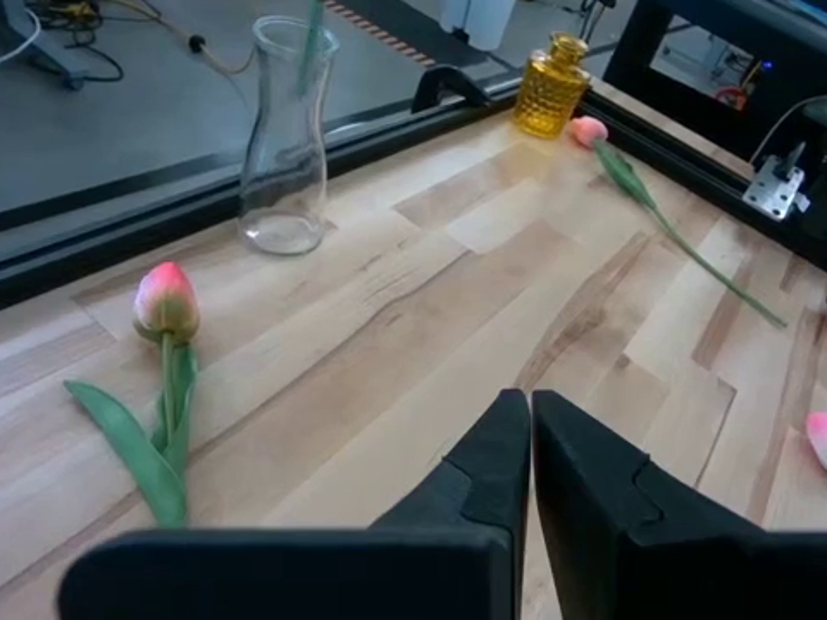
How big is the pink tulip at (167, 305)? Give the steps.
Physical size ~ 4.0 cm
Opposite edges: (167, 262), (167, 333)
Size in pixels = 333 - 262 = 71 px
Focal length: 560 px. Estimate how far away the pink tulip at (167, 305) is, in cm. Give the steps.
Depth = focal length * physical size / size in pixels = 560 * 4.0 / 71 = 31.5 cm
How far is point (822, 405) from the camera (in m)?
0.448
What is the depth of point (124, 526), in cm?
24.3
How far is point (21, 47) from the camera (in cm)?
182.4
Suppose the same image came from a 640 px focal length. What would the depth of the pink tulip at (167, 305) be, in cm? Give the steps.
Depth = focal length * physical size / size in pixels = 640 * 4.0 / 71 = 36.1 cm
